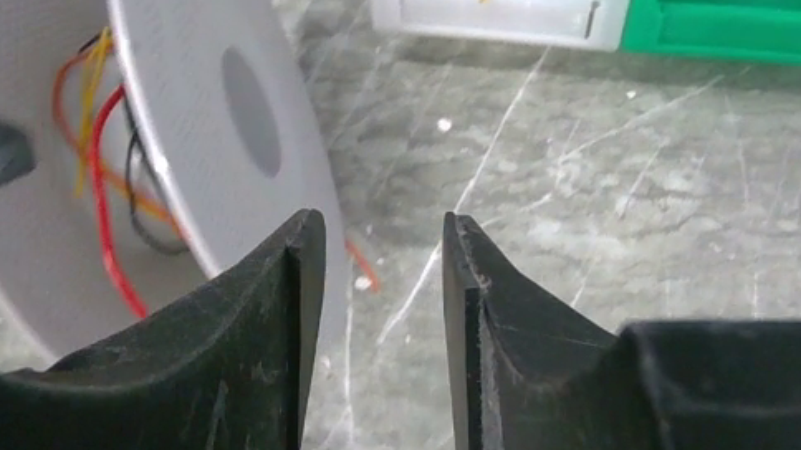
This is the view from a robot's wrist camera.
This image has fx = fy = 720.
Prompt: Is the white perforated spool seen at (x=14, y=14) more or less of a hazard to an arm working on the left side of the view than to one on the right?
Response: more

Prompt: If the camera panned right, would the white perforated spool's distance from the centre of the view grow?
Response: yes

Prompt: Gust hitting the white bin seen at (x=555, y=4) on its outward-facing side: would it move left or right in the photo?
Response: left

